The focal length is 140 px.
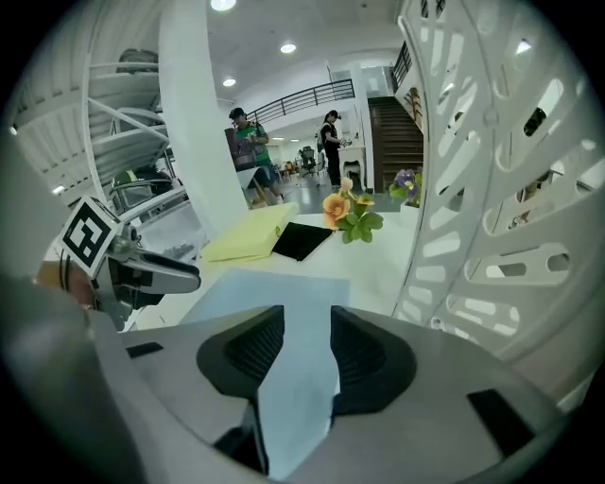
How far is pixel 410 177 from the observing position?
11.28 inches

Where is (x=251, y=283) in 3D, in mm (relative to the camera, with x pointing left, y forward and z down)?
(105, 271, 95)

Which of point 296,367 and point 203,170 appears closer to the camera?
point 296,367

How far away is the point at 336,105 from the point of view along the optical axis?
168.50 inches

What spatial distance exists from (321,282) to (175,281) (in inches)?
8.72

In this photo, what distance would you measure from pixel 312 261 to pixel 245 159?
1.524 m

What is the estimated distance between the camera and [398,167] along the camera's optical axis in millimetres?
2176

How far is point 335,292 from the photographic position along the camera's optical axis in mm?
219

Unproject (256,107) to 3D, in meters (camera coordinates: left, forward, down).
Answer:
(2.166, 5.036, -5.875)

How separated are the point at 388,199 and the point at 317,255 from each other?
1.998 metres

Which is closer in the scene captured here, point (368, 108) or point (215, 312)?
point (215, 312)

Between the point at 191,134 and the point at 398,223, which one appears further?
the point at 191,134

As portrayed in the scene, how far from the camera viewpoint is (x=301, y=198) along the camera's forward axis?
9.194 feet

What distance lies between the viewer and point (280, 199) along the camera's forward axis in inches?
87.63

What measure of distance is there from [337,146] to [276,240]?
2.786m

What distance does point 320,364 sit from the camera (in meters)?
0.122

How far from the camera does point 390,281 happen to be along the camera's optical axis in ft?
0.712
